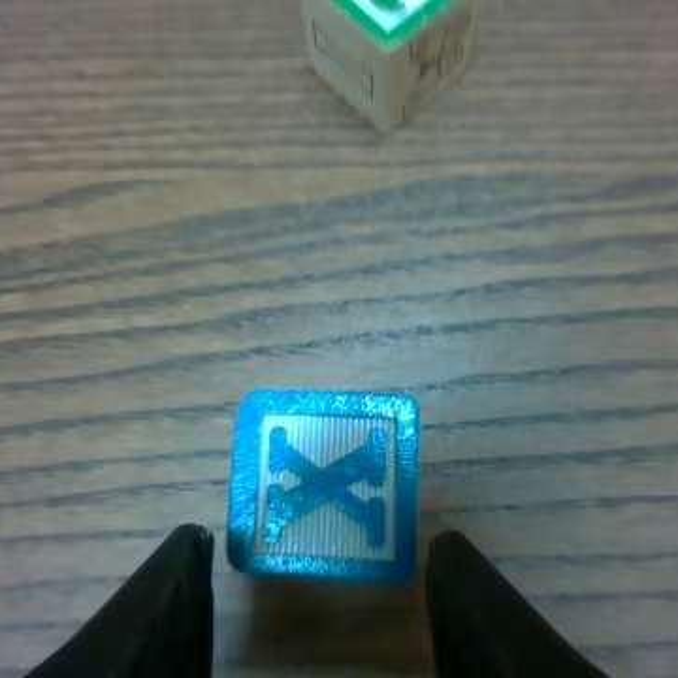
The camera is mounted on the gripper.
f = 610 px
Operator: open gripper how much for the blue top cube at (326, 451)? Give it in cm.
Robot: I'd put it at 2.9 cm.
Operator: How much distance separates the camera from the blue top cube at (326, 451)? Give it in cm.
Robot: It's roughly 9.8 cm from the lens.
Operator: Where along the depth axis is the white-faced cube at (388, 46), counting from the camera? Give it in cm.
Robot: It's roughly 12.1 cm from the lens.
